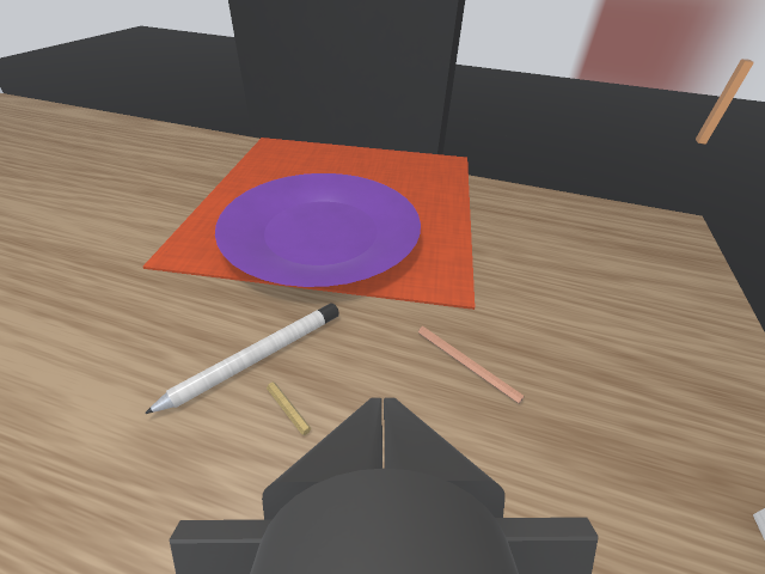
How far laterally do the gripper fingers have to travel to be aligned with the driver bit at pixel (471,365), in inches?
2.3 inches right

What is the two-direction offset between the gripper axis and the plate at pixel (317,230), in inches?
2.4 inches left; 1.3 inches up

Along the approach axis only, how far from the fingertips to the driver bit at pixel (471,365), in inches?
Approx. 4.2 inches

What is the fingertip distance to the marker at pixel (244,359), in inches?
Approx. 5.3 inches

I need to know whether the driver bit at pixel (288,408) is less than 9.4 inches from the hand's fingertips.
Yes

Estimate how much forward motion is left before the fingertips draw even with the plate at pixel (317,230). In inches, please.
Approx. 9.3 inches

